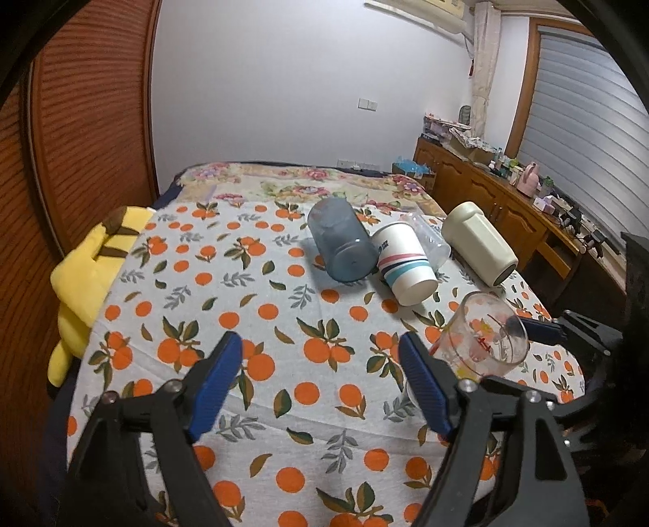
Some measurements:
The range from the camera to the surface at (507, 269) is 319 millimeters.
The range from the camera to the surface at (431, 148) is 1928 millimeters.
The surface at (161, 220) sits 335 millimeters from the camera.
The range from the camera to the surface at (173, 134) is 1630 millimeters.
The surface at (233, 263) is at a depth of 293 millimeters.
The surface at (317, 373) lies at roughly 206 millimeters from the camera.
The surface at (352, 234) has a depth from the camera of 280 millimeters.
